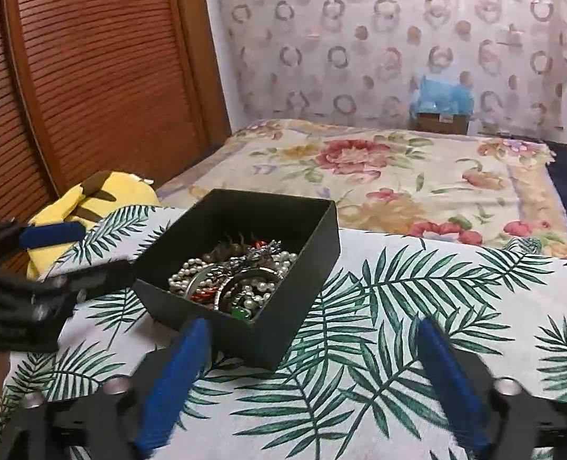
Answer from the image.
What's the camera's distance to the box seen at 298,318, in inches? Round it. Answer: 9 in.
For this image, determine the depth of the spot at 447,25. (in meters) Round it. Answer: 1.42 m.
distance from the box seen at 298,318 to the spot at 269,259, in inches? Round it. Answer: 2 in.
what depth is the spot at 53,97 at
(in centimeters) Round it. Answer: 70 cm.
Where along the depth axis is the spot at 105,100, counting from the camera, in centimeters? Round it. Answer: 88 cm.
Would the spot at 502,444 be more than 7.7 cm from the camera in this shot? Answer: No.
